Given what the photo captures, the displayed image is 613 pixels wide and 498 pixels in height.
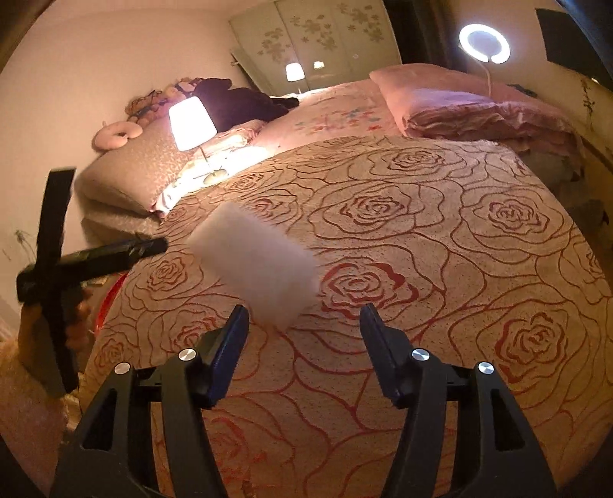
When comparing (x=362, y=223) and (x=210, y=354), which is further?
(x=362, y=223)

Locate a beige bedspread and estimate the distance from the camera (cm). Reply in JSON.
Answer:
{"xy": [441, 238], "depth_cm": 17.7}

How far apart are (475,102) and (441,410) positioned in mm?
822

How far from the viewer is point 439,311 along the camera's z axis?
5.42 inches

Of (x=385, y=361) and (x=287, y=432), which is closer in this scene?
(x=385, y=361)

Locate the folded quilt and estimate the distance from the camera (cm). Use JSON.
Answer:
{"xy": [479, 111], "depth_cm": 46.0}

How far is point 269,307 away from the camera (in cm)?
16.0

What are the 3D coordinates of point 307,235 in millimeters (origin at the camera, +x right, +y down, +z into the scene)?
(3, -16, 229)

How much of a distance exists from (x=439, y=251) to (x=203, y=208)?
32.9 centimetres

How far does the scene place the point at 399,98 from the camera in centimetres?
65.7

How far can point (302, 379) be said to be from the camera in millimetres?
137

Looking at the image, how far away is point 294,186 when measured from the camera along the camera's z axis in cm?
30.3

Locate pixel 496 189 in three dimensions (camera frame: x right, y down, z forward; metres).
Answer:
(0.213, -0.069, 0.192)

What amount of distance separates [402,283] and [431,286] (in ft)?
0.073

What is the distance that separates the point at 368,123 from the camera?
2.598 feet

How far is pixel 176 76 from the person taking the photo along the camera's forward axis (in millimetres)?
1454

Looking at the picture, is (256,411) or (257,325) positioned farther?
(257,325)

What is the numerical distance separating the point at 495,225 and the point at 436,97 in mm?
647

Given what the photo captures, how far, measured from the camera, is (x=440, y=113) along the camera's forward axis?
50.4cm

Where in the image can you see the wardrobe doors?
(322, 42)
